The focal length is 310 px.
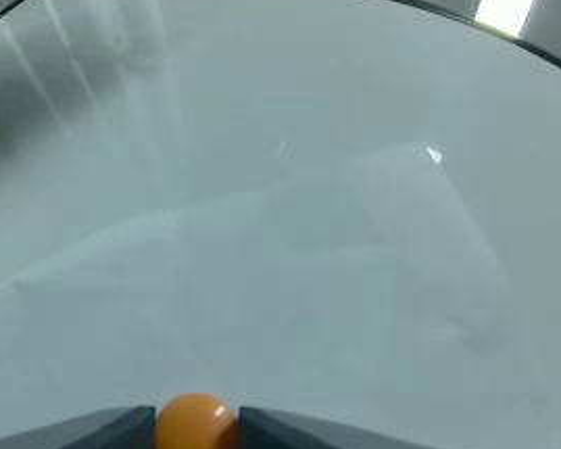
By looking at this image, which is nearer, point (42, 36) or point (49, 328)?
point (49, 328)

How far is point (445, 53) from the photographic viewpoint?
0.243 metres

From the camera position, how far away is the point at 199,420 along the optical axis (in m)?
0.101

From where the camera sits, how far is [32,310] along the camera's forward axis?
0.108 meters

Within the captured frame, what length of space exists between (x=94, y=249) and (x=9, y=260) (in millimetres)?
50

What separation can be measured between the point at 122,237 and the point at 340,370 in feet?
0.359

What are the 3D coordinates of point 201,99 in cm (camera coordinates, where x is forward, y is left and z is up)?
(18.7, 4.7, 7.9)

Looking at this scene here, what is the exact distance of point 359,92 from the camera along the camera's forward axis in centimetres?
19.9

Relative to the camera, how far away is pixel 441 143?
18.1 cm

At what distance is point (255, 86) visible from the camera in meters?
0.196

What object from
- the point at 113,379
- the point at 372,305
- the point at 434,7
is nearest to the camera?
the point at 113,379

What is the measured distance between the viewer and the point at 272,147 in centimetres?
16.8

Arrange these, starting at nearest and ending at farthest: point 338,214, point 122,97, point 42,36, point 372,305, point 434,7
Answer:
point 372,305 < point 338,214 < point 122,97 < point 42,36 < point 434,7

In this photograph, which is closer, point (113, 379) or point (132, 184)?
point (113, 379)

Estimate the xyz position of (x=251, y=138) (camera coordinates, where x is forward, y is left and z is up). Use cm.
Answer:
(17.0, 1.5, 4.7)

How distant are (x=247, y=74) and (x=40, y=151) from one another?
0.475 ft

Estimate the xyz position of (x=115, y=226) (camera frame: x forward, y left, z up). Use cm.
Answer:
(13.5, 7.7, 0.0)

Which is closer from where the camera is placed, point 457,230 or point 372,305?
point 372,305

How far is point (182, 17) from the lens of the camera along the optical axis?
252 mm

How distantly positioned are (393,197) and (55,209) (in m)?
0.172

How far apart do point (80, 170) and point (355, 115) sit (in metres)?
0.162

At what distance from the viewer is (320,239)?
0.459ft

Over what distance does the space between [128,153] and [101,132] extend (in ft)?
0.100
